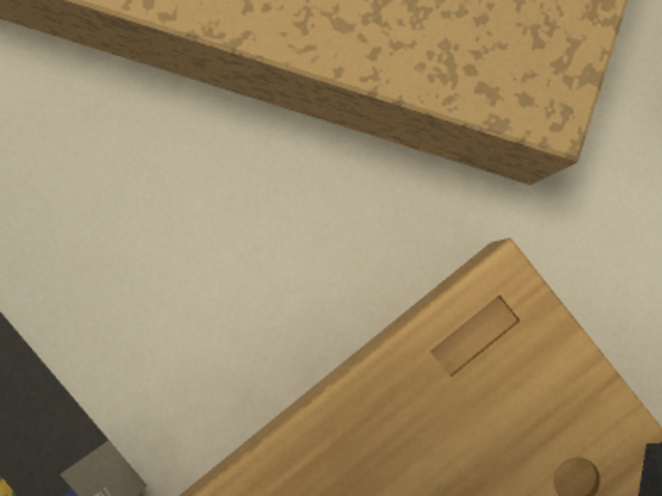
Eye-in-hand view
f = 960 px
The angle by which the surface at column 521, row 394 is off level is 0 degrees.
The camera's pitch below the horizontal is 88 degrees.
